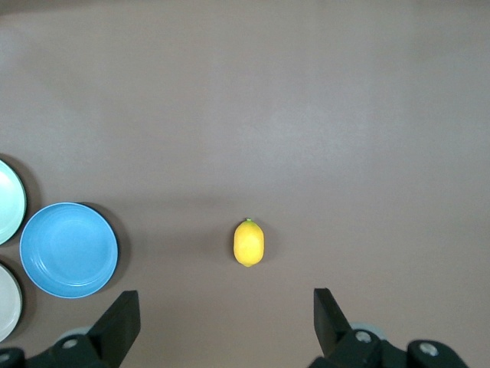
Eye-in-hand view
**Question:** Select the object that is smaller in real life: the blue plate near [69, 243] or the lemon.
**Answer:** the lemon

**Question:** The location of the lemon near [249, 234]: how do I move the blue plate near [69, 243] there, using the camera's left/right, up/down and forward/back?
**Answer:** right 370 millimetres, up 28 millimetres, back 47 millimetres

